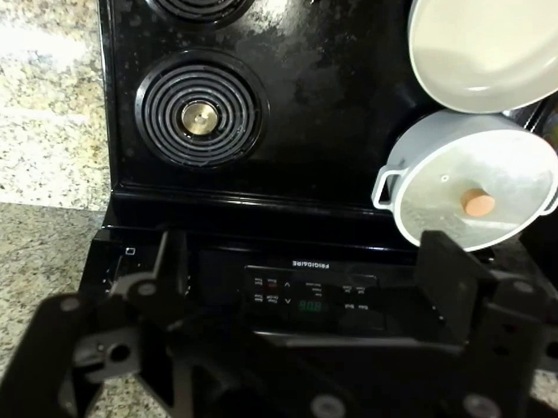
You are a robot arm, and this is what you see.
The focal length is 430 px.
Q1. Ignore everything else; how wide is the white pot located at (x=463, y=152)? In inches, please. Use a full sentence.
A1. To fit around the white pot located at (x=463, y=152), the fingers should spread 9.8 in.

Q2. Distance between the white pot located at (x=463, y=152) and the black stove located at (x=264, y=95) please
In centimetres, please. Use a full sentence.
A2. The distance of the white pot located at (x=463, y=152) from the black stove located at (x=264, y=95) is about 34.8 cm.

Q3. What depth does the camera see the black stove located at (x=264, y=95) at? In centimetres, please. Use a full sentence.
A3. Relative to the camera, the black stove located at (x=264, y=95) sits at a depth of 74.7 cm.

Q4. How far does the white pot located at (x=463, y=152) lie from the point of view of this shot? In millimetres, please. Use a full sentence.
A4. The white pot located at (x=463, y=152) is at a depth of 725 mm.

